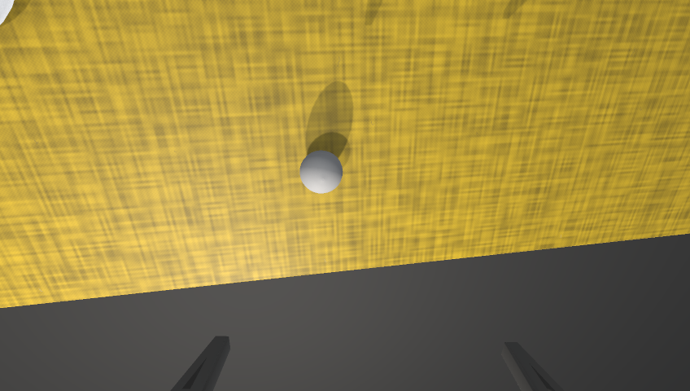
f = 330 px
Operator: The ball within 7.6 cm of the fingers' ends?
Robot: No
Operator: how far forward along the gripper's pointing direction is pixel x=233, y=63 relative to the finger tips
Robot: Along the tool axis, pixel x=233, y=63 sits beyond the tool tip by 20.4 cm.
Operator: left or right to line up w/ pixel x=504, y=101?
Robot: To grasp pixel x=504, y=101, the jaws have to slide right.
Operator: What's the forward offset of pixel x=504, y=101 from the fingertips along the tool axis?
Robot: The fingertips would come level with pixel x=504, y=101 after a forward move of 24.2 cm.
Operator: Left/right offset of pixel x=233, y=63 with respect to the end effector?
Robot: Relative to the jaws, the side-to-side position of pixel x=233, y=63 is 10.2 cm left.
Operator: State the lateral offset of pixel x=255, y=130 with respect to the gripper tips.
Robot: The sideways correction needed to align the end effector with pixel x=255, y=130 is 9.1 cm left.
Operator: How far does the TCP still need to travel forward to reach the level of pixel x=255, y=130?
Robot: The gripper's remaining advance to be level with pixel x=255, y=130 is 20.9 cm.
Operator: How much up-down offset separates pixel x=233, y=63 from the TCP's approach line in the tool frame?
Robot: According to the wrist camera, pixel x=233, y=63 sits relative to the claw's center line at 10.0 cm up.
